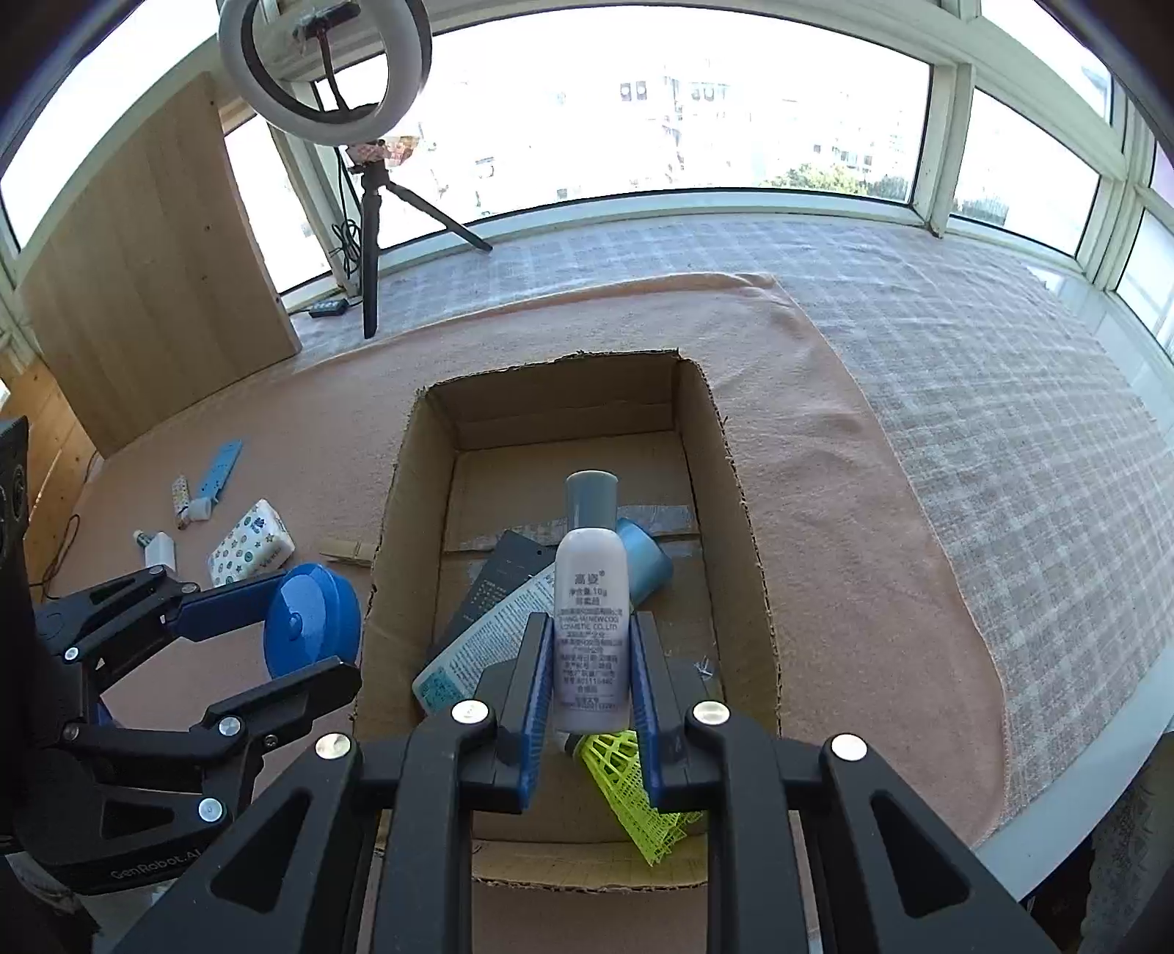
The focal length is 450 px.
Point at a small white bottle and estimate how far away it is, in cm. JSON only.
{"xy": [593, 690], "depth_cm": 10.6}
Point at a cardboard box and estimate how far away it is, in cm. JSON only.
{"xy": [491, 445], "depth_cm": 30.3}
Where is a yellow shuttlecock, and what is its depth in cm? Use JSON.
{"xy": [609, 756], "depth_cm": 16.4}
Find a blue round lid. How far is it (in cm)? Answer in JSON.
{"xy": [312, 624], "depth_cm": 12.8}
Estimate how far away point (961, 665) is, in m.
0.19
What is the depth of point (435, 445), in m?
0.27
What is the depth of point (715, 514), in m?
0.23
